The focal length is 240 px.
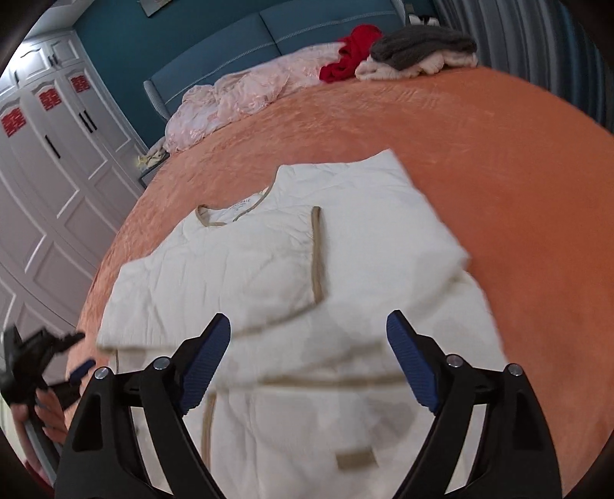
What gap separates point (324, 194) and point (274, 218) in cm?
7.3

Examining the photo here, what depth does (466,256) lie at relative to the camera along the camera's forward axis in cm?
17.6

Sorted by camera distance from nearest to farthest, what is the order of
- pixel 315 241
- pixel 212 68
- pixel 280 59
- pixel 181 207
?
pixel 315 241, pixel 181 207, pixel 280 59, pixel 212 68

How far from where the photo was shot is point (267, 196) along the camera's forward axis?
0.370m

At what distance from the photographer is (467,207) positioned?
23.7 centimetres

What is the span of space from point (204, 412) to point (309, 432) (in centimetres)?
11.7

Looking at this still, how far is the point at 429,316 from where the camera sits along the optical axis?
0.541 feet

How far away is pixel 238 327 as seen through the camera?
239mm

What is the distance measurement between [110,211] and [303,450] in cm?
181.8

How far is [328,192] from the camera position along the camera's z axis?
306mm

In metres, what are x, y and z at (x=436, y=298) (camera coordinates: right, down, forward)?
(0.106, 0.040, 0.171)

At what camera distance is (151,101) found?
4.064 feet

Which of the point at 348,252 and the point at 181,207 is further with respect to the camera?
the point at 181,207

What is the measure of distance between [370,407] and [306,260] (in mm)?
161

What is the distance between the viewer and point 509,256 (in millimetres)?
177

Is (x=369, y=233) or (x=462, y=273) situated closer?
(x=462, y=273)

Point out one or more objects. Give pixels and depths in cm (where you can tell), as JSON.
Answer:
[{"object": "orange bed", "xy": [518, 184]}, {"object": "large cream quilted jacket", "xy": [345, 269], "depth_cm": 22.5}, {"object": "blue headboard", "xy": [245, 50], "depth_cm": 112.4}, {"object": "pink garment", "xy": [230, 103], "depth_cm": 102.2}]

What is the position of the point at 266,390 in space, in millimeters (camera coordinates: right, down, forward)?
(-35, 123, 179)
